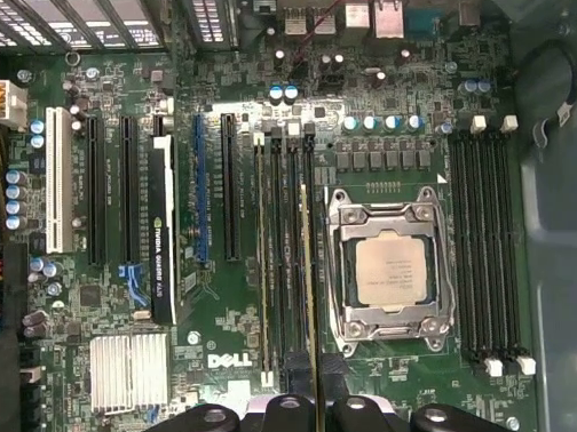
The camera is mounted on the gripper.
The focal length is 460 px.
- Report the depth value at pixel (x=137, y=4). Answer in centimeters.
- 22.3 centimetres
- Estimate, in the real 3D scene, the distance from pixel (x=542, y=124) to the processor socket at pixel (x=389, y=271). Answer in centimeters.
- 12.8 centimetres
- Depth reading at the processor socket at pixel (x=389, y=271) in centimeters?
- 27.7 centimetres
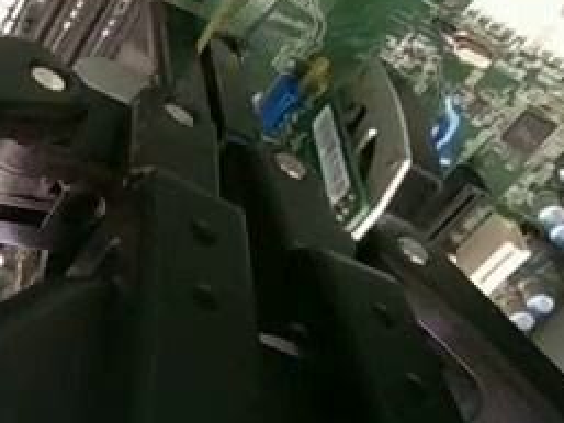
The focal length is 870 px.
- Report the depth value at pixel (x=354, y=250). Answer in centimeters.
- 12.2 centimetres
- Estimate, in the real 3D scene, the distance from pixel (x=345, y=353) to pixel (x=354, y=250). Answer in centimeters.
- 3.0 centimetres
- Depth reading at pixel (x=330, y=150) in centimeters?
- 20.9 centimetres
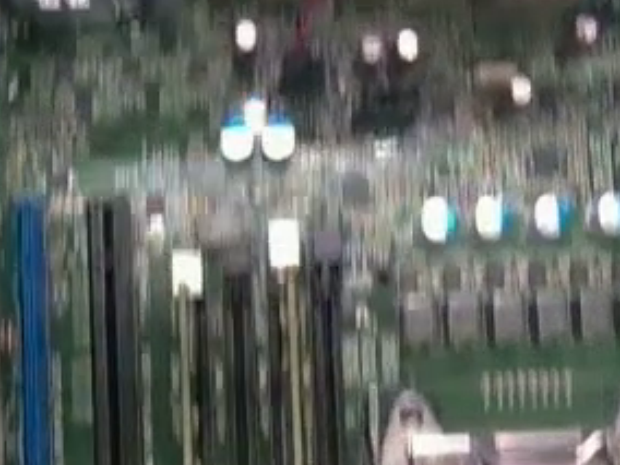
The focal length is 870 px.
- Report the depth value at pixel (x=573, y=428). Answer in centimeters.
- 20.1 centimetres
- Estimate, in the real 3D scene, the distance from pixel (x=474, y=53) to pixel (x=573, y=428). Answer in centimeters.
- 9.2 centimetres
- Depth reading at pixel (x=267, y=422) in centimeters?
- 19.7 centimetres
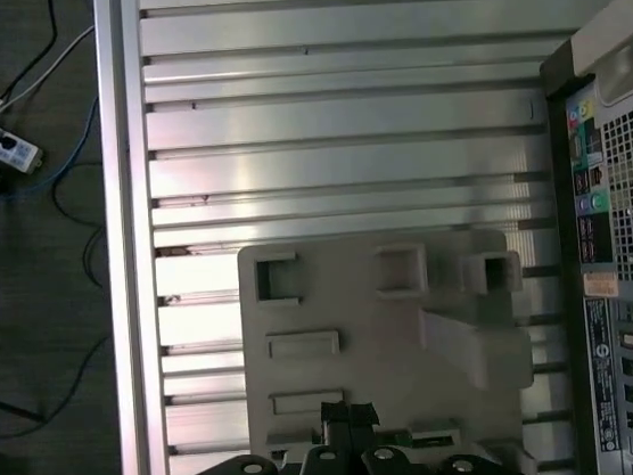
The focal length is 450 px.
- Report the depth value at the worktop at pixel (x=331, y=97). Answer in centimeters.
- 37.9 centimetres
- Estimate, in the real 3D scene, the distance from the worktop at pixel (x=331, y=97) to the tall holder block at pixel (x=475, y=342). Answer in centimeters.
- 23.9 centimetres
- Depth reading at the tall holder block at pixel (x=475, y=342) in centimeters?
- 22.4 centimetres
